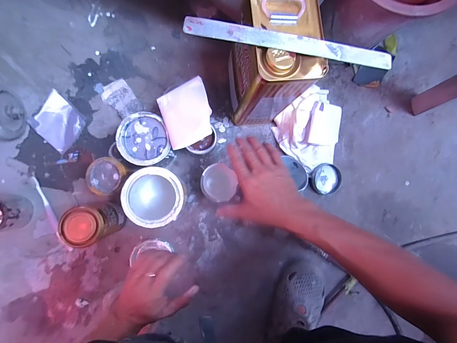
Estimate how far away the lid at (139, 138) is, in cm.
43.1
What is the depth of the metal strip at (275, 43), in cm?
32.8
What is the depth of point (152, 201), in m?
0.419
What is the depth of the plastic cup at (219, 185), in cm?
50.1
